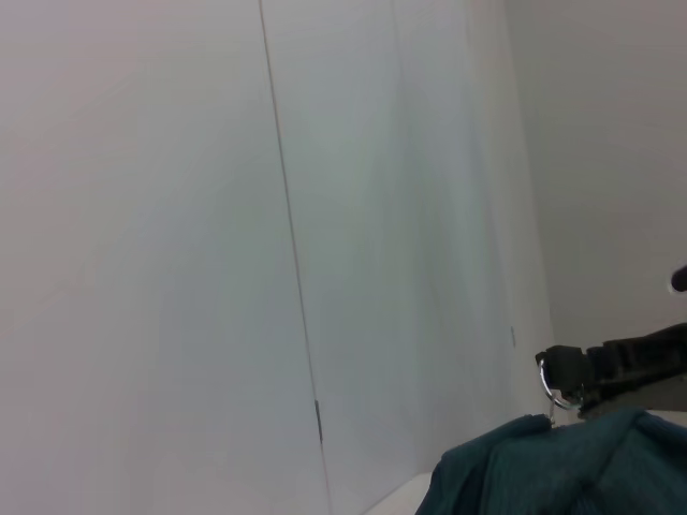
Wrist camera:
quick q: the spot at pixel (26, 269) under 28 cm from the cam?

no

